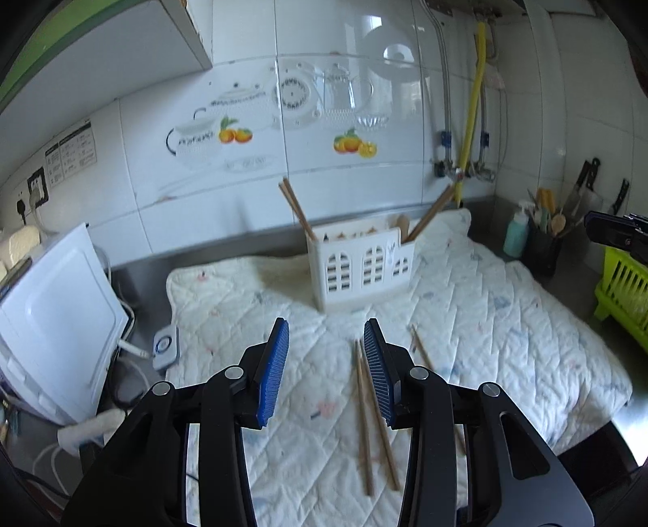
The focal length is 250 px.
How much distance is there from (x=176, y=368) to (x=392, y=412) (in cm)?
38.9

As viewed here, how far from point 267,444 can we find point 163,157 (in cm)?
50.8

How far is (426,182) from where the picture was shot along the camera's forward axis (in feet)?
1.903

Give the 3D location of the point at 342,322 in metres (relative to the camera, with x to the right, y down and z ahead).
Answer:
(0.027, 0.103, 0.421)

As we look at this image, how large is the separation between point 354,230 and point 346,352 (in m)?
0.214

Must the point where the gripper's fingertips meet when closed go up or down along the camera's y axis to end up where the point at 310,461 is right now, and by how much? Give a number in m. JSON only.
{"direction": "down", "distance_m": 0.193}

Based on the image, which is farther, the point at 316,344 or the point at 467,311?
the point at 467,311

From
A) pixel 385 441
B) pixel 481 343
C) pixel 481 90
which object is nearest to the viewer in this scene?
pixel 385 441

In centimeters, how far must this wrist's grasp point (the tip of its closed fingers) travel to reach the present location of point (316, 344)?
26.8

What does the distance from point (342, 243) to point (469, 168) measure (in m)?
0.484

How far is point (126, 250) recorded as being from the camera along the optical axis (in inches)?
16.93

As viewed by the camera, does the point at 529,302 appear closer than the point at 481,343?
No

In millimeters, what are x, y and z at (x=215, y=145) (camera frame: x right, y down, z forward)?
(-212, -222, 405)

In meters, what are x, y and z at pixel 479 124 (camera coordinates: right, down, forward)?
(0.412, -0.369, 0.503)

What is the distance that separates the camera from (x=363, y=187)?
0.539 meters

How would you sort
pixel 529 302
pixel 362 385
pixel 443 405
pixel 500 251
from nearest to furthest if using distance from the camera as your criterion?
pixel 443 405
pixel 362 385
pixel 529 302
pixel 500 251

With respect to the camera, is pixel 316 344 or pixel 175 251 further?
pixel 175 251

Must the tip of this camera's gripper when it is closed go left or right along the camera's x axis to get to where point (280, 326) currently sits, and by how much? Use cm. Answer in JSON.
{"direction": "left", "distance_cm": 2.1}

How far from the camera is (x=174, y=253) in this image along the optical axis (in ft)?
1.511

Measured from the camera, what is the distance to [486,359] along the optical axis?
0.310m

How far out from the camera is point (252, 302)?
1.576ft

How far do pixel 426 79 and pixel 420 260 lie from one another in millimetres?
453

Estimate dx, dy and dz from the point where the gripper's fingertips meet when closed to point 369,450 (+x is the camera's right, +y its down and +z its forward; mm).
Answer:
(50, 184, 95)

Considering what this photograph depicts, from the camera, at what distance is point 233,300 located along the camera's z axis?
0.486 meters

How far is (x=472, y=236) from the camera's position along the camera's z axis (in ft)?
2.227

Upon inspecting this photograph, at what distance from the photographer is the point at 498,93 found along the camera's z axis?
0.496m

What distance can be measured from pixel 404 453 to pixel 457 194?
24.80 inches
